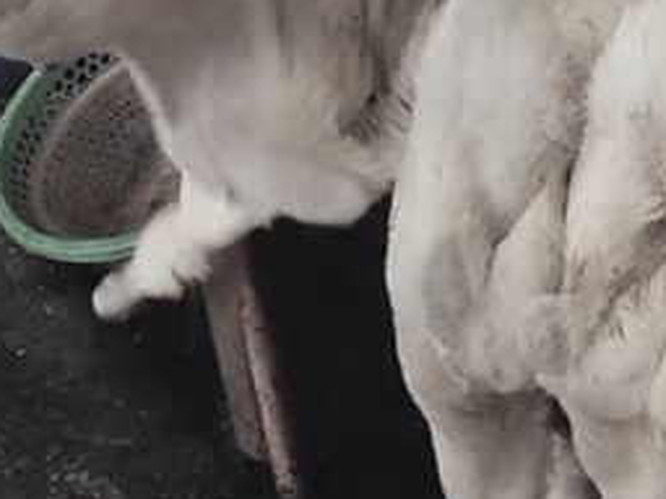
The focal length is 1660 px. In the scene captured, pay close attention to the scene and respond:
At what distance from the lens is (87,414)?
5.75 ft

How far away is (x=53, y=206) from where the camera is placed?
77.0 inches

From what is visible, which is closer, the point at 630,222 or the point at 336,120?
the point at 630,222

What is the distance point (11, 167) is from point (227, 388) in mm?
398

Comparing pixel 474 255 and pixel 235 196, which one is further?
pixel 235 196

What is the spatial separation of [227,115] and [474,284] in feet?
0.91

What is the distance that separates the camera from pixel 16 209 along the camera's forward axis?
189cm

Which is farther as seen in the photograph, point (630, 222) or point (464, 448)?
point (464, 448)

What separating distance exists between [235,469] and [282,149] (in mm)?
547

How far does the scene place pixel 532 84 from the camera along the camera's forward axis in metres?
0.96

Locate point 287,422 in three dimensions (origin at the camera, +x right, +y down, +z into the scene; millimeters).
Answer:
(-43, 171, 1679)

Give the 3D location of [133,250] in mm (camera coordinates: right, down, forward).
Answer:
(-197, 0, 1713)

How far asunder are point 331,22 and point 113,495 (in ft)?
2.25

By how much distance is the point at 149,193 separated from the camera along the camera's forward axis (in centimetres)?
206

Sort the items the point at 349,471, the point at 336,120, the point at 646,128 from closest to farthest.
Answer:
the point at 646,128
the point at 336,120
the point at 349,471

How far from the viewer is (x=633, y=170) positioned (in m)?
0.93

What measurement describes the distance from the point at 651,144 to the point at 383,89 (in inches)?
12.1

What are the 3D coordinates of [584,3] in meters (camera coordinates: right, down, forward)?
(0.14, -0.14, 0.94)

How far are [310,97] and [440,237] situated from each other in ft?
0.62

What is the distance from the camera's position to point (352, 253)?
1.90 m

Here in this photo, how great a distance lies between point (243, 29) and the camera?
119 centimetres

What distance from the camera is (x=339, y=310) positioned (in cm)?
187

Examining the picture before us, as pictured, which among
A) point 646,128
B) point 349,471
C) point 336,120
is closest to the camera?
point 646,128
